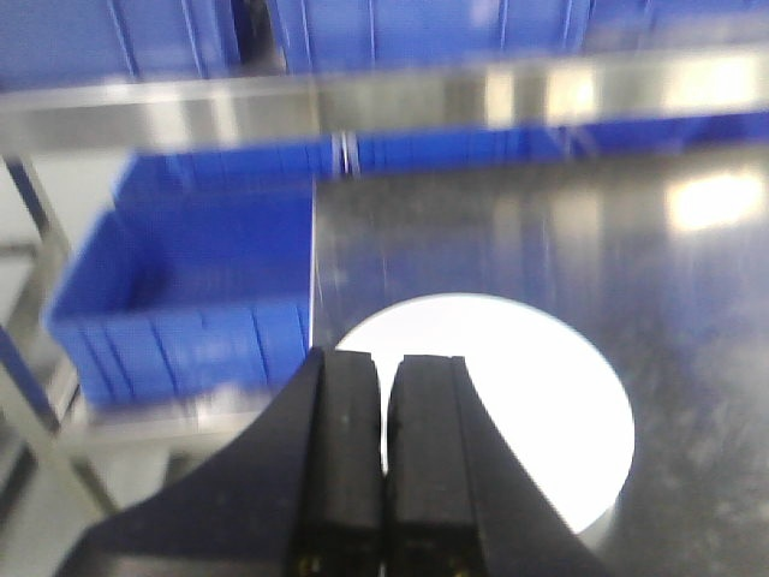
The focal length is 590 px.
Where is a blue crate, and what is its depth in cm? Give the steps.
Position in the image: (321, 35)
Edge pixels: (275, 36), (582, 36)
Apparent size = 582 - 275 = 307 px
True size ~ 31.6 cm
Depth = focal length * true size / apparent size = 590 * 31.6 / 307 = 60.7 cm
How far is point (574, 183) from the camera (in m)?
0.582
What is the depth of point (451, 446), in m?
0.088
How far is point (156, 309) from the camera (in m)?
1.155
